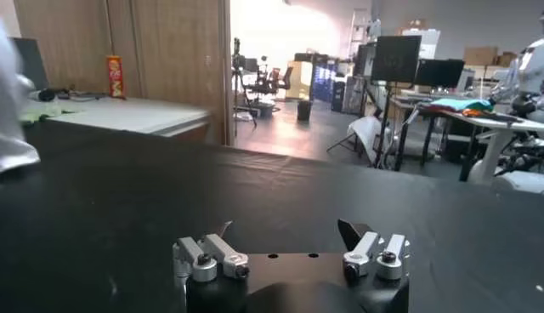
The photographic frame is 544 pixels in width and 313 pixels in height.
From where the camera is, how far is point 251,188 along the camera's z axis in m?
0.502

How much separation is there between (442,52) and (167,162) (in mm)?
6988

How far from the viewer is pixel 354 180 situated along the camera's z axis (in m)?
0.557

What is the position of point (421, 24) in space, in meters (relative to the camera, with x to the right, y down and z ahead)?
(3.136, -2.893, 5.877)

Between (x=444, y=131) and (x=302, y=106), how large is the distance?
2609mm

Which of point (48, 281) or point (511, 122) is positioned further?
point (511, 122)

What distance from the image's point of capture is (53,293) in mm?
269

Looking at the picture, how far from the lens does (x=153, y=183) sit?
507 millimetres

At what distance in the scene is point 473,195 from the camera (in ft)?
1.715

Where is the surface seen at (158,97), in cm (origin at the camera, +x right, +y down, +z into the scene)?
(-66.4, -36.5, 160.7)

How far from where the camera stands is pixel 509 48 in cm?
565.6

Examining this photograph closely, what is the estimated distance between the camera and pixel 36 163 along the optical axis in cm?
56.3

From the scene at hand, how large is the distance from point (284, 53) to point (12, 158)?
626.4 centimetres

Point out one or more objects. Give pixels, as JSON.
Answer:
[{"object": "shirt", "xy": [13, 110]}]

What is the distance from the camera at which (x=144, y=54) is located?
154.9 cm

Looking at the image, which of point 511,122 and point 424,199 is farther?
point 511,122

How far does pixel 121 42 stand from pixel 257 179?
1489 mm

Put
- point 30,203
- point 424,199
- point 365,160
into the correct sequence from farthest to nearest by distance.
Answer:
1. point 365,160
2. point 424,199
3. point 30,203
